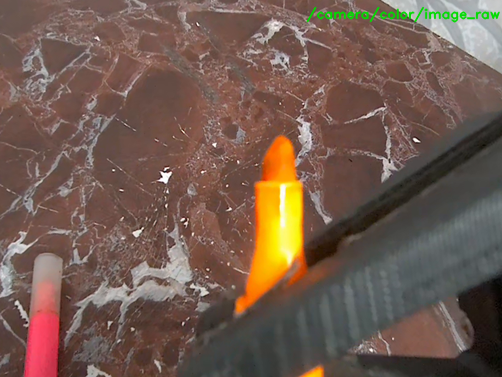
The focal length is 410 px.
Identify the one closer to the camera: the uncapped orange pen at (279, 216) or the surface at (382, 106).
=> the uncapped orange pen at (279, 216)
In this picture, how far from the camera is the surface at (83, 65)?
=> 37.4 cm
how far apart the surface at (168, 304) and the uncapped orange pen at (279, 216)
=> 21.2 cm
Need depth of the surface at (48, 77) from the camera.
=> 35.9 cm
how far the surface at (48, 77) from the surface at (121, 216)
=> 14.7 cm
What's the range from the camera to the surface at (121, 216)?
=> 29.3 cm
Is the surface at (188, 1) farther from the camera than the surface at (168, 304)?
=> yes
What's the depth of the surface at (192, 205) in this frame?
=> 30.8 cm
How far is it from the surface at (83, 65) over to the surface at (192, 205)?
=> 16.7 cm
